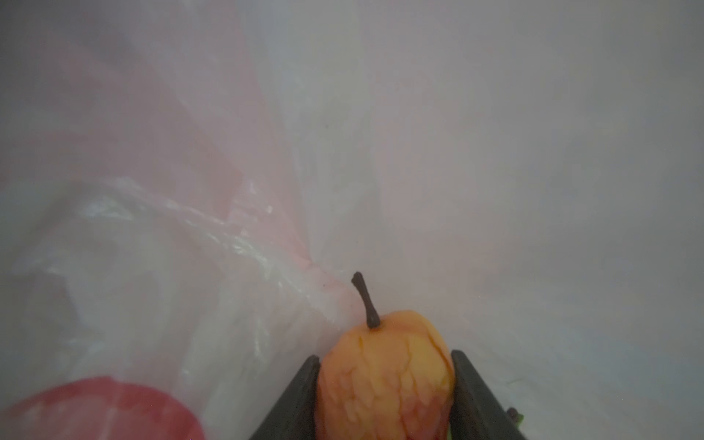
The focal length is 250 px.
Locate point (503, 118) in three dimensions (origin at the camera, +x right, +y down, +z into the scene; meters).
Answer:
(0.103, -0.073, 0.183)

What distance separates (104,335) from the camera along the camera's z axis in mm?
74

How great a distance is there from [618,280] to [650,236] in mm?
35

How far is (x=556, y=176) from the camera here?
18.3cm

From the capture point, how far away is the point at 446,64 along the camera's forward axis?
17.9 centimetres

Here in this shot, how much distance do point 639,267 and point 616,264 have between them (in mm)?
13

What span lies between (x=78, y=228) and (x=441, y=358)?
117 mm

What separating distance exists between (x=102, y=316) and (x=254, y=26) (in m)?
0.135

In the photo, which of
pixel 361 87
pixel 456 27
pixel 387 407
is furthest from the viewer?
pixel 456 27

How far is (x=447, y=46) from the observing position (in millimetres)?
178

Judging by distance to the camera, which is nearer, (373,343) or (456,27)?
(373,343)

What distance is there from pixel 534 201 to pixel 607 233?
55mm

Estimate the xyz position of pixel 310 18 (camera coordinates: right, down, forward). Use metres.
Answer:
(-0.032, -0.114, 0.146)

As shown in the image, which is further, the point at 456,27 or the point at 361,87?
the point at 456,27

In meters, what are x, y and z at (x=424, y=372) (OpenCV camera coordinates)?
(0.017, 0.041, 0.073)

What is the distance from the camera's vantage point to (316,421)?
0.075 metres

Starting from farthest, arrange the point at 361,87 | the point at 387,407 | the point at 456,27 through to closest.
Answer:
the point at 456,27 > the point at 361,87 > the point at 387,407

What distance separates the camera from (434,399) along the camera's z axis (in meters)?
0.071

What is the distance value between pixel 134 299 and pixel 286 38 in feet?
0.441

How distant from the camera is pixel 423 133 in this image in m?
0.172

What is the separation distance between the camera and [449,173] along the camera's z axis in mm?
177

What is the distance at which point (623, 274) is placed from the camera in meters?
0.182

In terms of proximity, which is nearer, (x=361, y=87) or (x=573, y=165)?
(x=361, y=87)
